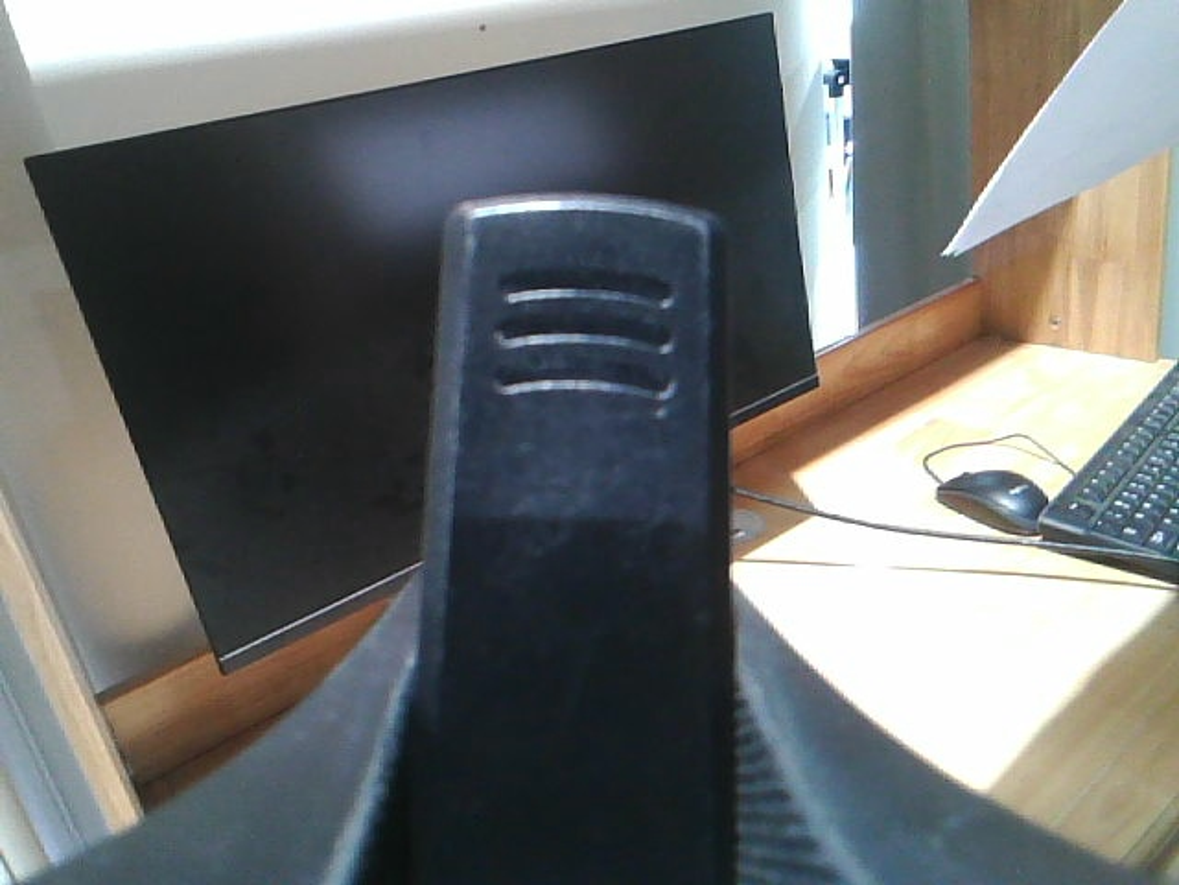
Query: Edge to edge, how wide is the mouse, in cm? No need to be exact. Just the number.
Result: 5
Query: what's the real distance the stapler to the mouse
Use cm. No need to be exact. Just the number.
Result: 80
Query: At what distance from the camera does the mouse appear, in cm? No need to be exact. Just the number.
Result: 80
